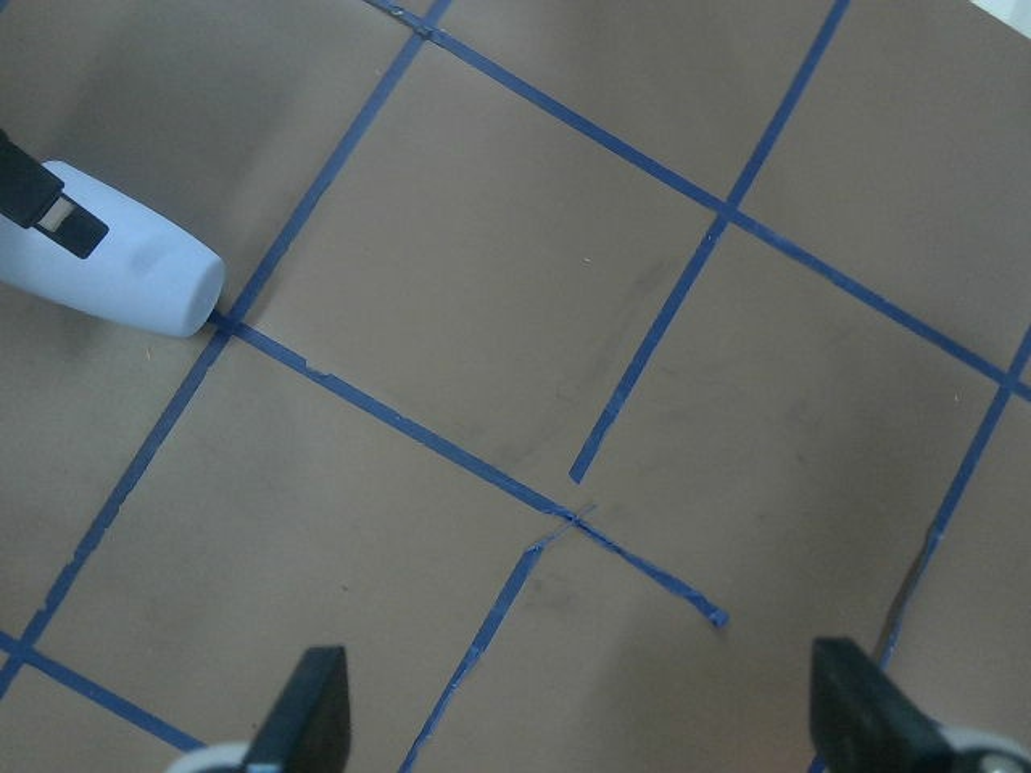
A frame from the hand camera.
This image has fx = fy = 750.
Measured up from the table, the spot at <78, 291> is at 5.1 centimeters.
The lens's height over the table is 49.3 centimeters.
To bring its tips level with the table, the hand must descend 33.1 centimeters.
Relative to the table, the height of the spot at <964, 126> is 0.0 centimeters.
